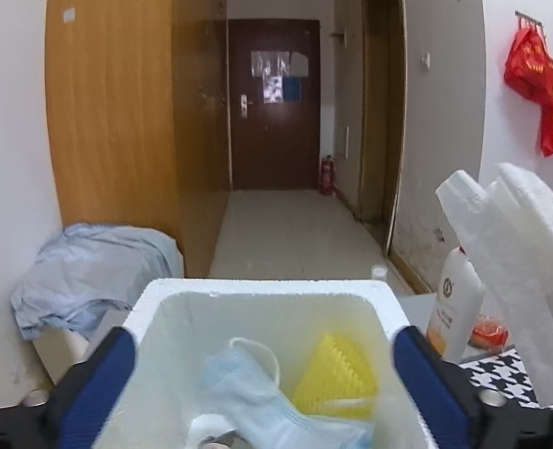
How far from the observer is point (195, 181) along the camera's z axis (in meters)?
1.621

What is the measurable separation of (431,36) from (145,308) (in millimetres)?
1874

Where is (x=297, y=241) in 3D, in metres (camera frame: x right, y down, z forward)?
(0.160, 0.129, 2.524)

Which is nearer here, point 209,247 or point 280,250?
point 209,247

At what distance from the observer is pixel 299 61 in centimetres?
338.2

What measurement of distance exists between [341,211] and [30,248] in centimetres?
267.8

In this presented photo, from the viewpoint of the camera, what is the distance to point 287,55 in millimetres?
3353

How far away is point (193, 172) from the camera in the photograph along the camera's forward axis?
1593 mm

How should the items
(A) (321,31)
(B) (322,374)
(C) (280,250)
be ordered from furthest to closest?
(A) (321,31) → (C) (280,250) → (B) (322,374)

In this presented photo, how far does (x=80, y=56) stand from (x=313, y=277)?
5.744 feet

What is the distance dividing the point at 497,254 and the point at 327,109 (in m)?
3.756

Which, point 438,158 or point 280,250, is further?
point 280,250

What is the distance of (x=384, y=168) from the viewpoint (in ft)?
8.903

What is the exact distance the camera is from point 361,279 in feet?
6.548

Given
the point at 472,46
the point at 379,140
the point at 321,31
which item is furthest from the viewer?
the point at 321,31

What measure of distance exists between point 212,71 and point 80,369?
249.8 cm

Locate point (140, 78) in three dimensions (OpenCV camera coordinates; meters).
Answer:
(-0.516, -0.568, 1.097)

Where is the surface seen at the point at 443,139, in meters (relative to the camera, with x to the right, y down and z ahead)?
(0.855, -0.439, 1.483)

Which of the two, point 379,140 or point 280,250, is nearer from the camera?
point 280,250

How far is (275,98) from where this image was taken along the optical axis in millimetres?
3515

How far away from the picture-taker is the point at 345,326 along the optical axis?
0.740ft

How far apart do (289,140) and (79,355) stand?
323.2 centimetres

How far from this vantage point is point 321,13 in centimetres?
318.2
